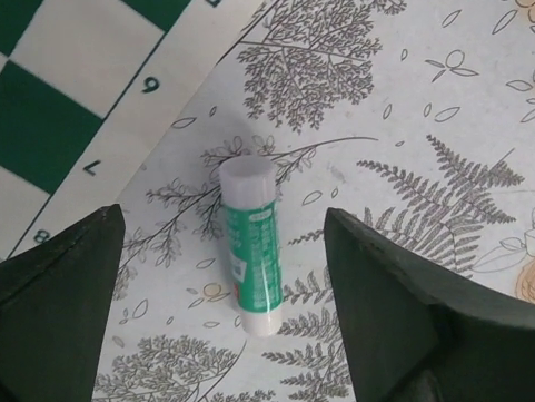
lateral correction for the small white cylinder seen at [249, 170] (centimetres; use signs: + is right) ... 1
